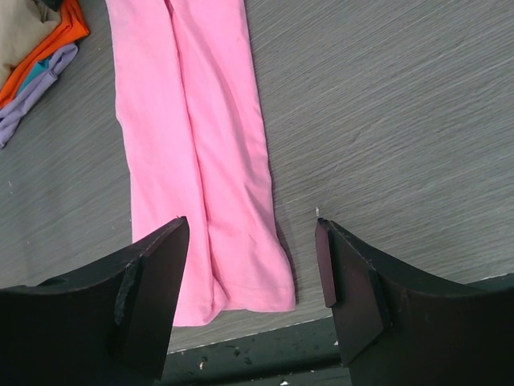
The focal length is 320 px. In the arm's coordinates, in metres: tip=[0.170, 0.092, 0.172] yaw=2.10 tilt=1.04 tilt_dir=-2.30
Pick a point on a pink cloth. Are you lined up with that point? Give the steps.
Pink cloth: pixel (188, 108)
Where the gripper would land if lowered vertically: (336, 225)
Error right in the picture: about -0.169 m
Error up in the picture: about 0.135 m
Picture right, in the arm's axes = (cos(yaw), sin(yaw)) = (cos(2.10), sin(2.10)) = (-0.505, 0.863)
Picture up, in the arm's axes = (-sin(yaw), cos(yaw)) = (-0.863, -0.505)
Move = error right * picture right + error up * picture up = -0.169 * (-0.505, 0.863) + 0.135 * (-0.863, -0.505) = (-0.031, -0.214) m
Target = tip + move = (0.170, 0.092) + (-0.031, -0.214) = (0.139, -0.122) m
Length of the move = sqrt((-0.031)^2 + (-0.214)^2) = 0.216 m
Lined up (within 0.02 m)? 0.216 >= 0.02, so no
